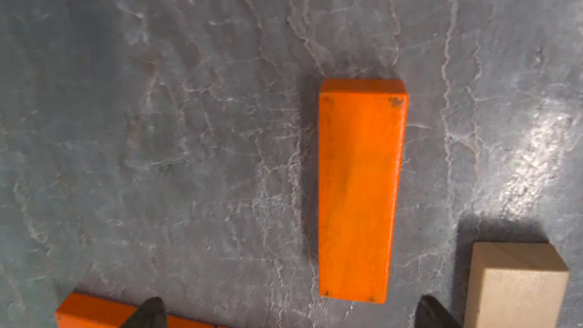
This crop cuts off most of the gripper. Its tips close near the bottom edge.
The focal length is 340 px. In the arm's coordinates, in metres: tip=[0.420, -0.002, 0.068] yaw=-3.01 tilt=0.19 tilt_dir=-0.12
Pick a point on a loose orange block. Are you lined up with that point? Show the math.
Loose orange block: pixel (359, 187)
Going straight down, the gripper lands at: (316, 217)
Error right in the picture ≈ 0.015 m
Error up in the picture ≈ 0.015 m
Picture right, in the arm's axes = (cos(yaw), sin(yaw)) = (cos(-3.01), sin(-3.01)) = (-0.991, -0.131)
Picture up, in the arm's axes = (-sin(yaw), cos(yaw)) = (0.131, -0.991)
Move = error right × picture right + error up × picture up = 0.015 × (-0.991, -0.131) + 0.015 × (0.131, -0.991) = (-0.013, -0.017) m
Goal = tip + move = (0.420, -0.002) + (-0.013, -0.017) = (0.407, -0.019) m
Distance to move = √((-0.013)² + (-0.017)²) = 0.021 m
Lined up (within 0.02 m)? 0.021 ≥ 0.02, so no
